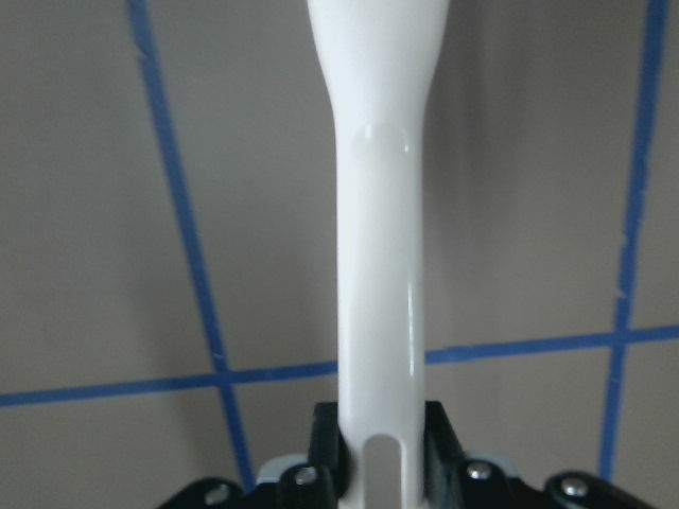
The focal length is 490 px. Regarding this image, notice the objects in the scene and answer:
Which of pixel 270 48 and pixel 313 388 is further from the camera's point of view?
pixel 313 388

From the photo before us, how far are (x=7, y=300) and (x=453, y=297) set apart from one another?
0.263 m

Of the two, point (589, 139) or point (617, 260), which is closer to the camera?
point (589, 139)

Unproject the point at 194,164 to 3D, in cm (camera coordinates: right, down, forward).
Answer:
(-7.9, -4.5, 25.7)

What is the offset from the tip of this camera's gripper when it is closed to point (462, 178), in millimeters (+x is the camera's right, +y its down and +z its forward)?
(50, -98, 96)

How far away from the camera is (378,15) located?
0.128 meters

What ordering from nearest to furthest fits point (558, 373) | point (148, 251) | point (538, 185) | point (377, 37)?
point (377, 37) → point (538, 185) → point (148, 251) → point (558, 373)

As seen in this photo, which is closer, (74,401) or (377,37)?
(377,37)

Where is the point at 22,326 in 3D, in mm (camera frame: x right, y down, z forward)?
(-196, 45, 296)

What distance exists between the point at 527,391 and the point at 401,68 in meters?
0.241

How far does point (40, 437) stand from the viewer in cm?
32.7

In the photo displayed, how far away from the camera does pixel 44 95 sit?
0.246 metres

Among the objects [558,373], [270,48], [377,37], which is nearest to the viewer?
[377,37]

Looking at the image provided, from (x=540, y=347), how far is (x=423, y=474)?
0.596ft

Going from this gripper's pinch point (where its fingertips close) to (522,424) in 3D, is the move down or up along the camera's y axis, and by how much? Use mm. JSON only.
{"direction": "down", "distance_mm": 51}

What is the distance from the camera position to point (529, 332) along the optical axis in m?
0.288

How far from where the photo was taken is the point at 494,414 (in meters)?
0.310

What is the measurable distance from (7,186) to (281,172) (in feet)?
0.492

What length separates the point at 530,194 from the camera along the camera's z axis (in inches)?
10.13

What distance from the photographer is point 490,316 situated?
0.285m

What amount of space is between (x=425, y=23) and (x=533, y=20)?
0.125 meters

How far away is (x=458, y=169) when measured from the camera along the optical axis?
0.253 metres

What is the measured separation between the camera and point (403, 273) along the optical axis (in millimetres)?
132

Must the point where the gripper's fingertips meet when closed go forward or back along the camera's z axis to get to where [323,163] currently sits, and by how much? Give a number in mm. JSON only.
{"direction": "forward", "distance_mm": 95}

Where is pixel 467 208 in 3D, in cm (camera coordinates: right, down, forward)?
(6.5, -2.3, 26.1)

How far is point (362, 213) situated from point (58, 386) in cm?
27.7

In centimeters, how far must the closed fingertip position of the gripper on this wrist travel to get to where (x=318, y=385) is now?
15.0
